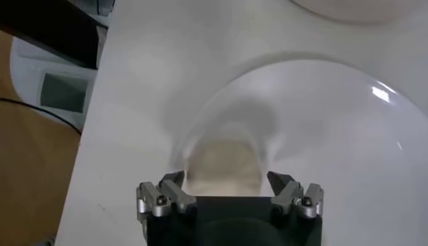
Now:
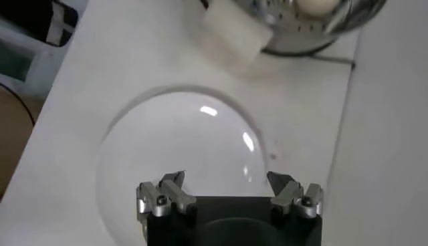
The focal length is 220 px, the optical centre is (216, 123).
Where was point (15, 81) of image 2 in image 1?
[74, 115]
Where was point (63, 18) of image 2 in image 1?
hidden
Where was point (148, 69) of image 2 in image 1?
[217, 44]
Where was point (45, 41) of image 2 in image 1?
[95, 67]
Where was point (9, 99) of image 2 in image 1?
[75, 135]
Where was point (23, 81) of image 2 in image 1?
[81, 113]
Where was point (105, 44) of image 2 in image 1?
[152, 23]
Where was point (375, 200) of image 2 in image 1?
out of view
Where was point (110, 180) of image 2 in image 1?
hidden
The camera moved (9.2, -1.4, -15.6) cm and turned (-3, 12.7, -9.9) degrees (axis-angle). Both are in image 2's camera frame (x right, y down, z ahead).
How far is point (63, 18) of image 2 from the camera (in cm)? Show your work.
In image 1: hidden, so can't triangulate
Depth by eye: about 82.7 cm
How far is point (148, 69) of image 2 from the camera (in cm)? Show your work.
In image 1: (217, 44)
Lens distortion: small
Without the rotation = (217, 44) rotated by (3, -12.7, 9.9) degrees = (183, 26)
Shift in y = 26 - 69 = -43 px
Pixels from centre = 26 - 123 = -97 px
Depth = (focal length * move down - pixels from centre * move ahead) / shift = (220 * (-1.4) - (-97) * (-15.6)) / (-43) = (-308 - 1513.2) / (-43) = -1821.2 / (-43) = 42.4 cm
